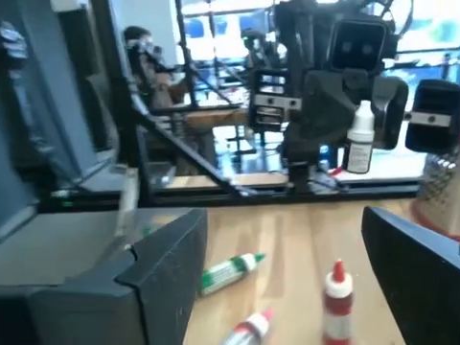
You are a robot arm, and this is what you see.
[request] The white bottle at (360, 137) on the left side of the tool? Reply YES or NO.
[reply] NO
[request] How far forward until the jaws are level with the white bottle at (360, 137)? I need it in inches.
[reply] 3.9
